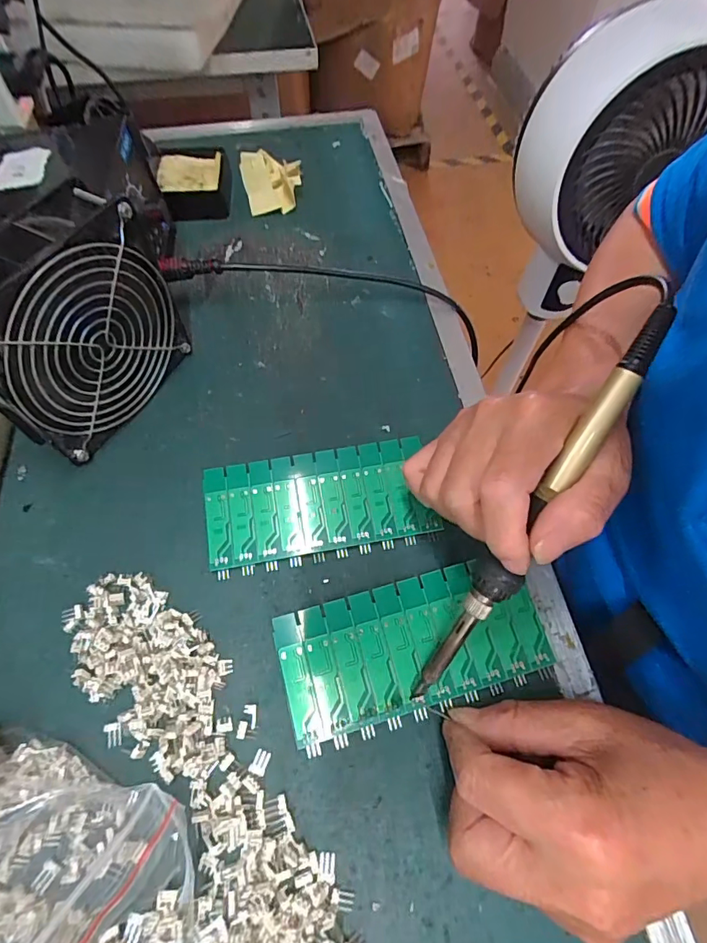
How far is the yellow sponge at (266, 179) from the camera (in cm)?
43.7
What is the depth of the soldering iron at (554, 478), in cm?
21.3
